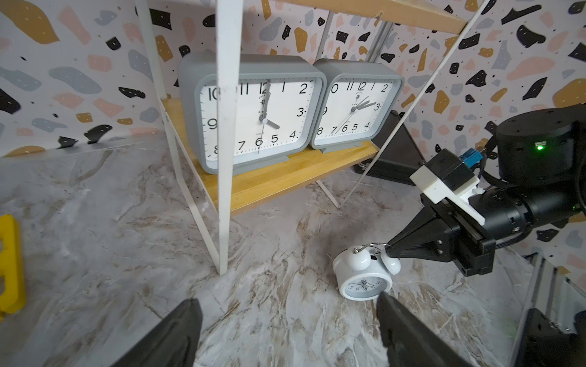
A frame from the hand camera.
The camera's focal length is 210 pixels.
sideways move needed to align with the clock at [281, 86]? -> 0.8 cm to the left.
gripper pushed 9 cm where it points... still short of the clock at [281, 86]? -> Yes.
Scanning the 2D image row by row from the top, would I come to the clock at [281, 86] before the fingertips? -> Yes.
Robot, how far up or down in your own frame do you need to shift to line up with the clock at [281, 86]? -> 8.3 cm up.
